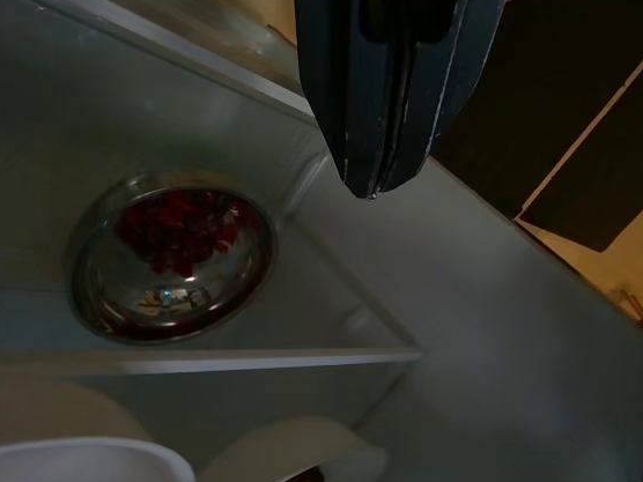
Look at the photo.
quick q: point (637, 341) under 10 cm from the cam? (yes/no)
No.
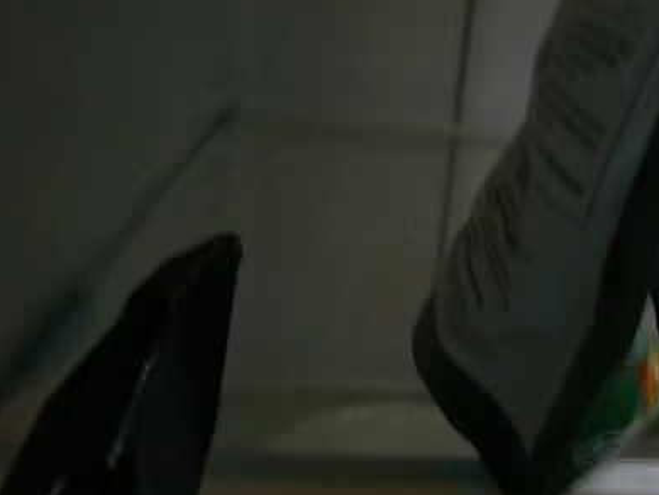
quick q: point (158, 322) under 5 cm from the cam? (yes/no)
No.
